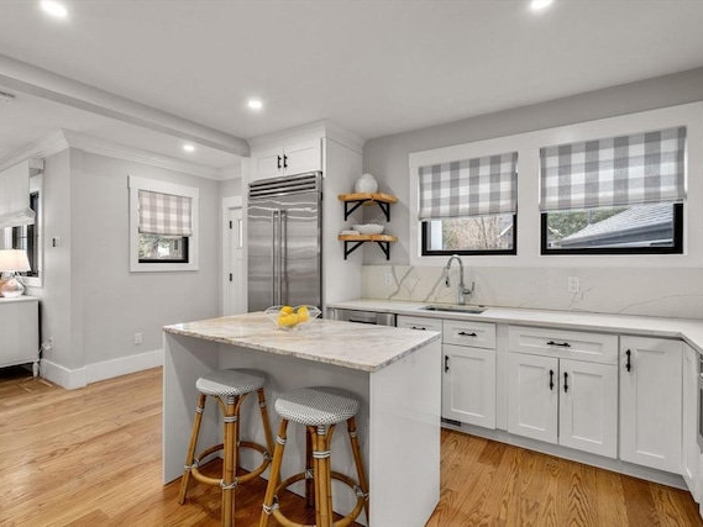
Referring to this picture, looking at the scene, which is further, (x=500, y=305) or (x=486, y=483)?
(x=500, y=305)

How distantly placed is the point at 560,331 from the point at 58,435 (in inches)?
142

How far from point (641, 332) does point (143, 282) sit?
4.58m

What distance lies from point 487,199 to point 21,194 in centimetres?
489

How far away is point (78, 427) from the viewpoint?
2894 mm

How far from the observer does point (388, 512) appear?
157 cm

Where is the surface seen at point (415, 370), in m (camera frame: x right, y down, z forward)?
(0.29, 0.49, 1.77)

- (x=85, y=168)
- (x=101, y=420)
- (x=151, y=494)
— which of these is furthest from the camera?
(x=85, y=168)

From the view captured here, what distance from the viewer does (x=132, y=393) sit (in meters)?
3.63

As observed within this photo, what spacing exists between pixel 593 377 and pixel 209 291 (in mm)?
4379

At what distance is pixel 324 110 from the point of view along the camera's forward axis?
3.20 m

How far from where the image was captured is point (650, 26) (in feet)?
6.89

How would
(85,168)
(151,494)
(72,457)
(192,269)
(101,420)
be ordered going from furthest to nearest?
(192,269) > (85,168) > (101,420) > (72,457) > (151,494)

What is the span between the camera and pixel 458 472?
237 cm

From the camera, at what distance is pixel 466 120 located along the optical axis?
3.42 meters

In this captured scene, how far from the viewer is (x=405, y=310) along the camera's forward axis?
305cm

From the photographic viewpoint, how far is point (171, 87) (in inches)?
108

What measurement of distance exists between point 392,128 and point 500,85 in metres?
1.11

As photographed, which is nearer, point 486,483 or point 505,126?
point 486,483

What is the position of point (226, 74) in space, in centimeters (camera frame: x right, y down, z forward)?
(-84, -128, 257)

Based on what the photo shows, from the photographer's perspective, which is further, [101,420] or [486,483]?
[101,420]

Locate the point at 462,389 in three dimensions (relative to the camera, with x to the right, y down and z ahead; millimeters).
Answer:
(811, 922, 2832)

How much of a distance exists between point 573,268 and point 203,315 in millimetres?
4269
